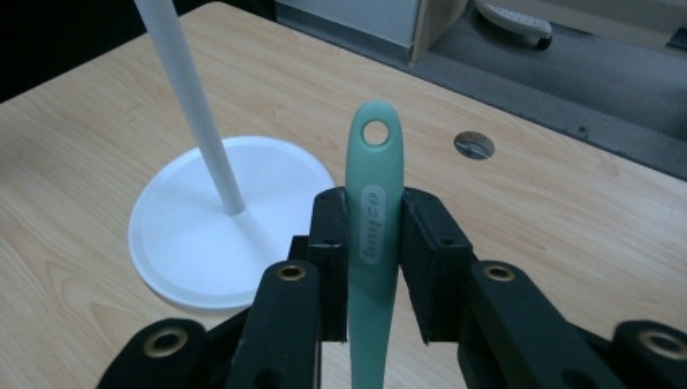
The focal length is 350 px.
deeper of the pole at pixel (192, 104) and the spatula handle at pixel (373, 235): The pole
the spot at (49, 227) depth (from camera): 35.1cm
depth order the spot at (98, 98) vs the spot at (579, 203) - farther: The spot at (98, 98)
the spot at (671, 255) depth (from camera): 34.3cm
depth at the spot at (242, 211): 35.3cm
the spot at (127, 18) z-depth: 142.8cm
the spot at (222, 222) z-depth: 34.5cm
